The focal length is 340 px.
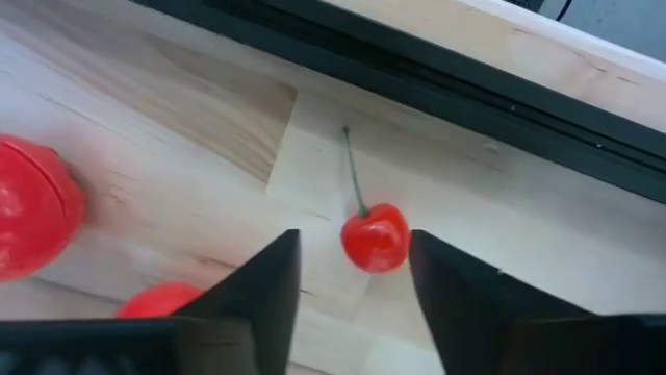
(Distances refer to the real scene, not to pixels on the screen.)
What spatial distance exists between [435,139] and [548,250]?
6.7 cm

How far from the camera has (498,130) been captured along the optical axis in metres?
0.11

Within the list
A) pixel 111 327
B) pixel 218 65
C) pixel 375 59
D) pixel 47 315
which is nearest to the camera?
pixel 111 327

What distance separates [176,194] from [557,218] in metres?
0.16

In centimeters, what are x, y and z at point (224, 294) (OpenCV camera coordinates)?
(-2.0, 2.0, 6.4)

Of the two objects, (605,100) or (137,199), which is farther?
(137,199)

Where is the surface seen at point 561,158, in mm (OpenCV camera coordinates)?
(79, -9, 115)

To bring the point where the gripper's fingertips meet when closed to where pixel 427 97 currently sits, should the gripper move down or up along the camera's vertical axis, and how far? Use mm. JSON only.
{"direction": "up", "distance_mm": 48}

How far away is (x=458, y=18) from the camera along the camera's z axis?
110 millimetres

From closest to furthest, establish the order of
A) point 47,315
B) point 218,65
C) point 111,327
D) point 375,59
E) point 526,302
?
point 111,327, point 526,302, point 375,59, point 218,65, point 47,315

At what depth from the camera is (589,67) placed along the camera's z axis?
11.1cm

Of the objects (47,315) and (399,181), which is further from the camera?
(47,315)

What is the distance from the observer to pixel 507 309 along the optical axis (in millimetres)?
60

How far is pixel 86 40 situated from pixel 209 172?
68mm

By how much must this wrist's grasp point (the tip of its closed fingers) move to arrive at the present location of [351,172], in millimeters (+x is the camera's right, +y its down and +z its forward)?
(-2, -24, 26)

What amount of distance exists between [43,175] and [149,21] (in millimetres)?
68

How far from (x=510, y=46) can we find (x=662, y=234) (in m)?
0.10

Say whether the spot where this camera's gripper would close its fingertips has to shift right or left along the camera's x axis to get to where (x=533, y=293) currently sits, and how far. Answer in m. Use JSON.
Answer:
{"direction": "right", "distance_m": 0.029}

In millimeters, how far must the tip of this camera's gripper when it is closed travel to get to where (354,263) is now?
28

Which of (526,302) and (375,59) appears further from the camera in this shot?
(375,59)

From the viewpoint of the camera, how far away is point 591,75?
111 millimetres

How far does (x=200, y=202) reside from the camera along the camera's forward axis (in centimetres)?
14.4

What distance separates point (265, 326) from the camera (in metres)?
0.06

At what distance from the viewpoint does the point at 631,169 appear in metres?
0.11

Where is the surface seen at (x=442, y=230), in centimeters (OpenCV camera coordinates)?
(4.6, 1.8, 13.9)

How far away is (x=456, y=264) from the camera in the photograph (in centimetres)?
7.9

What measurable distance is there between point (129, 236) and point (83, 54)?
0.08 meters
